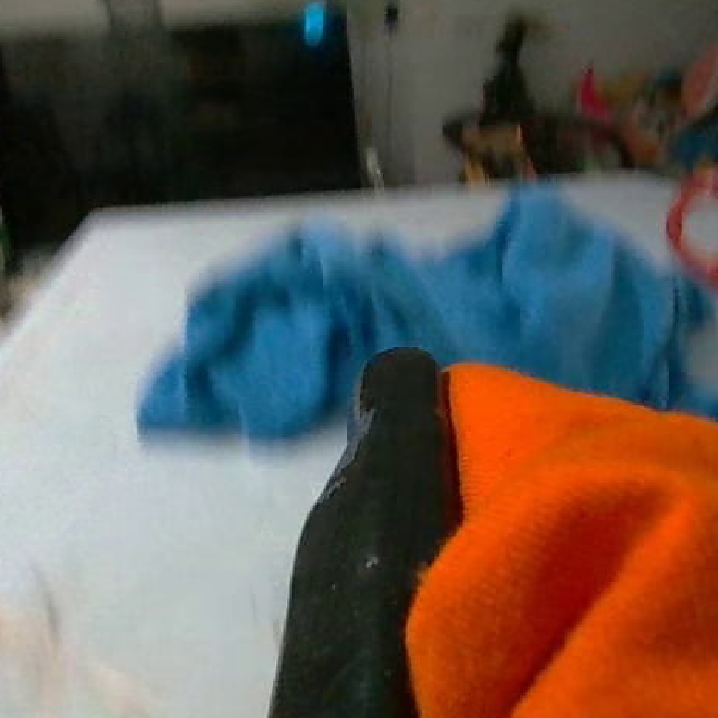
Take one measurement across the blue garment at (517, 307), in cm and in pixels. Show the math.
Physical size ≈ 32.4 cm
Endpoints: (186, 320), (711, 301)
Size in pixels = √((711 - 186)² + (320 - 301)²) = 525 px
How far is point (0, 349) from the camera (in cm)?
45.5
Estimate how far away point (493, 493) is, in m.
0.062
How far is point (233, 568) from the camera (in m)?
0.258
